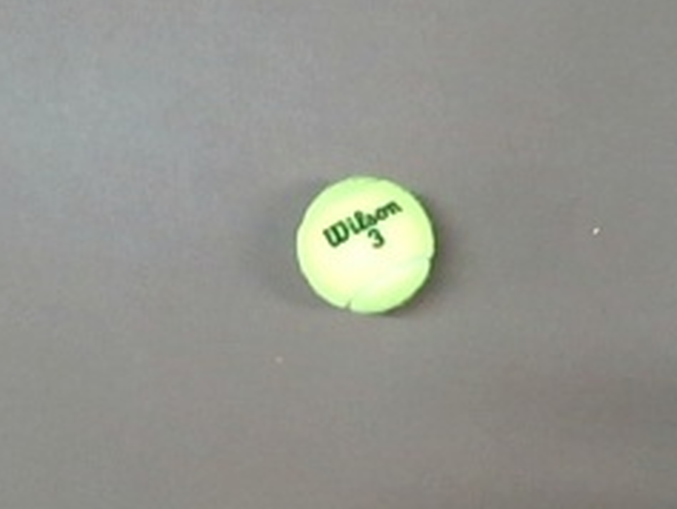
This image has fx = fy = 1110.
### Width across the Wilson ball seen at [364, 241], please. (Unit: centimetres)
6.9 centimetres

### Find the depth of the Wilson ball seen at [364, 241]. (Unit: centimetres)
53.6 centimetres

